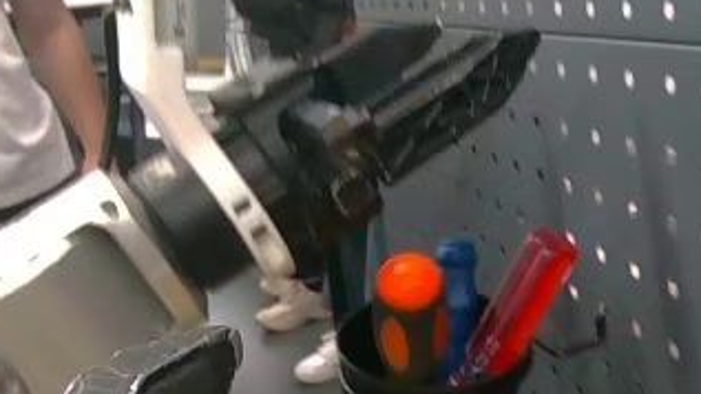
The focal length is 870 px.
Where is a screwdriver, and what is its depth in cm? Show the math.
Position in the image: (407, 308)
Edges: (410, 253), (410, 381)
Apparent size = 381 − 253 = 128 px
Real size ≈ 5.1 cm
Distance from the camera = focal length × real size ÷ apparent size = 870 × 5.1 ÷ 128 = 34.7 cm
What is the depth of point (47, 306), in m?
0.237
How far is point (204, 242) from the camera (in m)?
0.267
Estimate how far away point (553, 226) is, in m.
0.396
